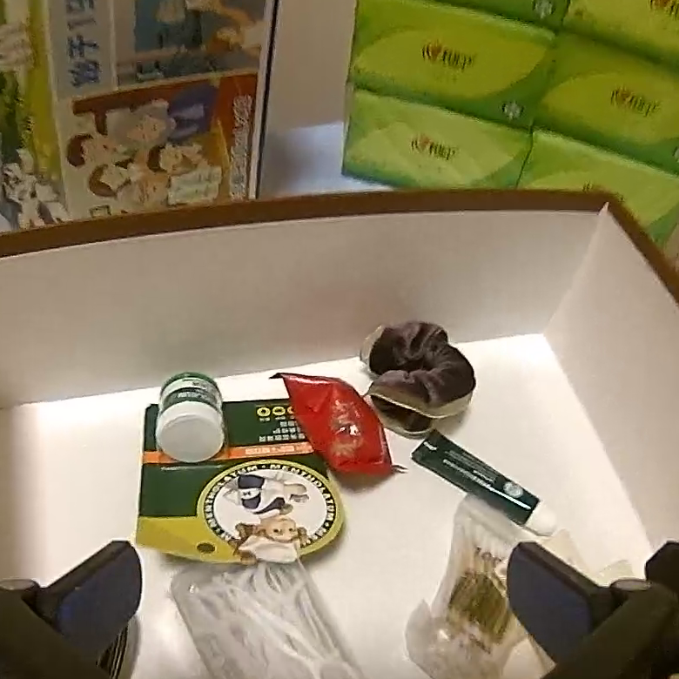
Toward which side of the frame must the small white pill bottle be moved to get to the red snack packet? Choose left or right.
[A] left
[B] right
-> B
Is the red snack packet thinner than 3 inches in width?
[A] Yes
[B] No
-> A
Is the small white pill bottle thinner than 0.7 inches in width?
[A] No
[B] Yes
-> A
